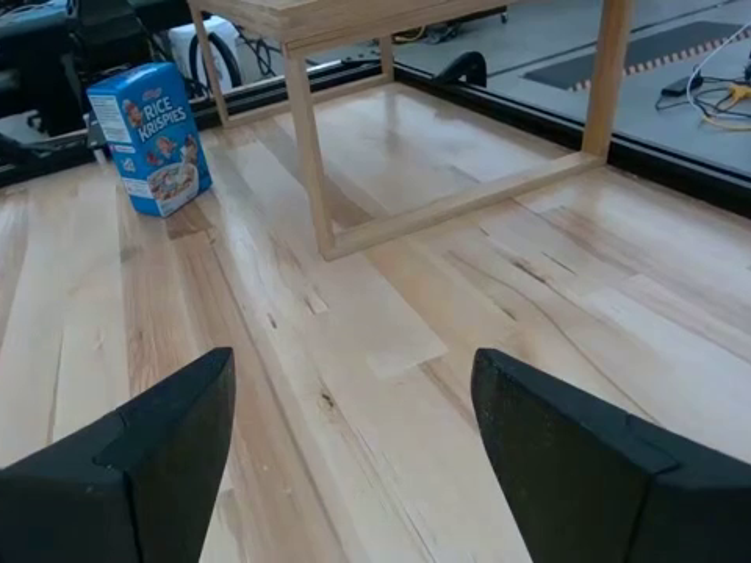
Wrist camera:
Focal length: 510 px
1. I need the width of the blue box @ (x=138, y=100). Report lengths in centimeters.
8.3 centimeters, roughly.
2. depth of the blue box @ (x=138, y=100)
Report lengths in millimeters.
Looks like 435 millimeters.
